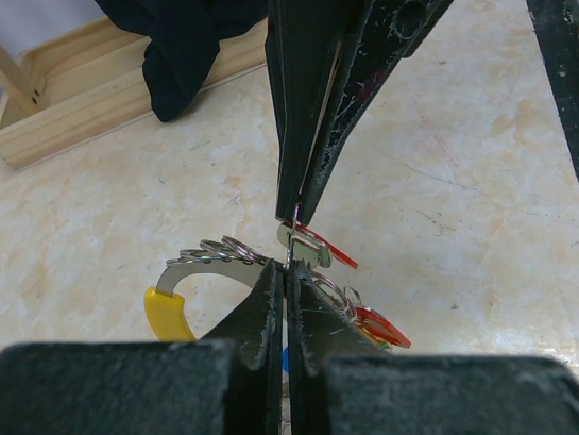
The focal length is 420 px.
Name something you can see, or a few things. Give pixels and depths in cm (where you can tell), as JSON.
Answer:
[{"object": "red-tagged key", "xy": [313, 247], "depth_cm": 16.3}, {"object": "keyring", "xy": [211, 248]}]

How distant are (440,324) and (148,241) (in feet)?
0.839

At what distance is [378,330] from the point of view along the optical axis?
0.640 ft

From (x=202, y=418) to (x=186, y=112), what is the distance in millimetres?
494

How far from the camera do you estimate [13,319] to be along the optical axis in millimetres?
365

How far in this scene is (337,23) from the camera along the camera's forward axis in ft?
0.368

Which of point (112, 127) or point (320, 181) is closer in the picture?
point (320, 181)

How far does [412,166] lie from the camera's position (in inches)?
13.46

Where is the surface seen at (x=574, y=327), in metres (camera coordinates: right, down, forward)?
(0.163, 0.063, 0.237)

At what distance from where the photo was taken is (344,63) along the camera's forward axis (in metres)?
0.119

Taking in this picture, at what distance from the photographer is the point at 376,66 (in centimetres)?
11.8

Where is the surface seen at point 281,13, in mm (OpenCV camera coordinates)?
(-2, -55, 112)

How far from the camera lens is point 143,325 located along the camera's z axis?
0.320 meters

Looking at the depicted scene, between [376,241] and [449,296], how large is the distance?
6.5 centimetres

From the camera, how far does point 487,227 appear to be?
29.0cm

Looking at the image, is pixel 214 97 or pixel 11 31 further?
pixel 11 31

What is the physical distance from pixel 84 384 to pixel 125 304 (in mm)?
333

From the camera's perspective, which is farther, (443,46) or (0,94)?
(0,94)
